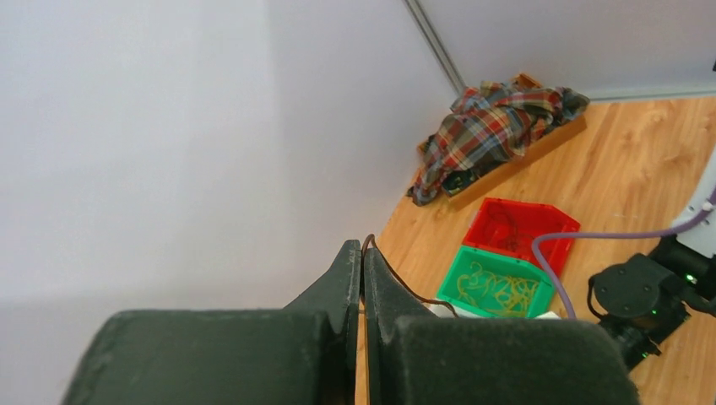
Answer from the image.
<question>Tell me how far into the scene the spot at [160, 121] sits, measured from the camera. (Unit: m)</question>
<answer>0.634 meters</answer>
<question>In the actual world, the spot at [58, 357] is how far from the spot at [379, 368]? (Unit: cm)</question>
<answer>75.9 centimeters</answer>
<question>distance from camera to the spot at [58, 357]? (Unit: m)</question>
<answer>0.582 meters</answer>
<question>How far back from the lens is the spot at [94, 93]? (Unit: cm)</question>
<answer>56.7 centimeters</answer>
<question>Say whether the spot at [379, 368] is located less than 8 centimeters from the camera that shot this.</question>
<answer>yes</answer>
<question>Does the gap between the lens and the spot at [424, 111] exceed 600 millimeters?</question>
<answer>yes</answer>
